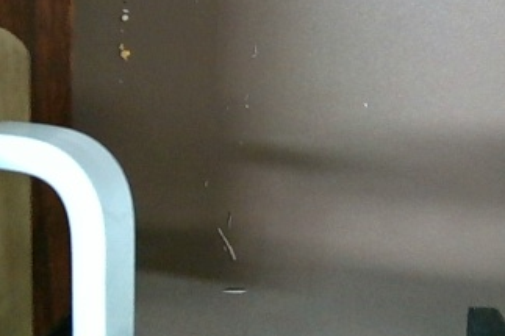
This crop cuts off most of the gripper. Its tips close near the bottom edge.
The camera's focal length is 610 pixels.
<question>How big is the gap between the gripper tips and the white U-shaped bar handle?</question>
<answer>Roughly 7.3 cm</answer>
